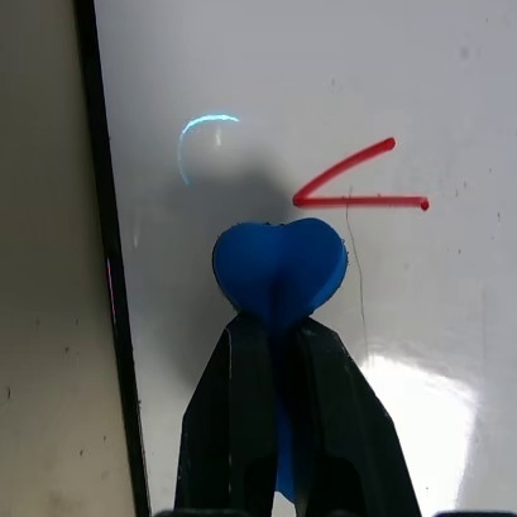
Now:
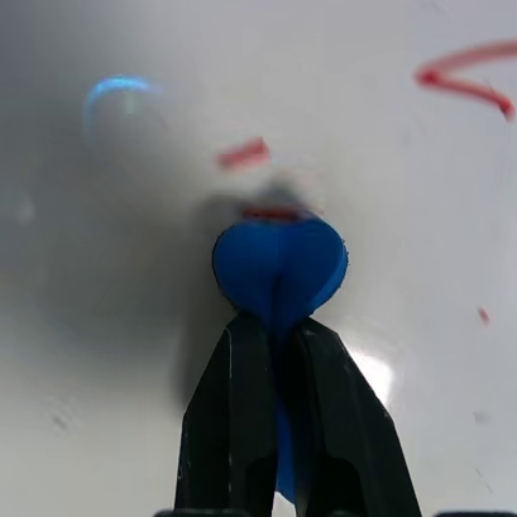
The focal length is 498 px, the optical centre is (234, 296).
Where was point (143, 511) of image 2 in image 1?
hidden
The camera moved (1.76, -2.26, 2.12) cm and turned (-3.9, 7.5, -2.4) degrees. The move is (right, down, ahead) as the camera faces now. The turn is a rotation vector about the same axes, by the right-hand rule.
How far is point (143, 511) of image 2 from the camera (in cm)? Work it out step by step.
In image 1: hidden, so can't triangulate
Depth: about 14.8 cm
